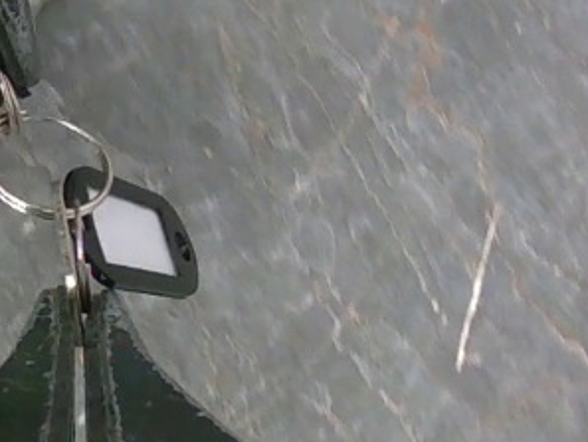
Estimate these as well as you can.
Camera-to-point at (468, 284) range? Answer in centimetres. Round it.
38
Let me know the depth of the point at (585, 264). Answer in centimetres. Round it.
40
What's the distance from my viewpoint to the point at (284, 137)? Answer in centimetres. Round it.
34
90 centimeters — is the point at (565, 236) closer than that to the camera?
Yes
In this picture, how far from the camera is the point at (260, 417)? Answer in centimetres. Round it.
34
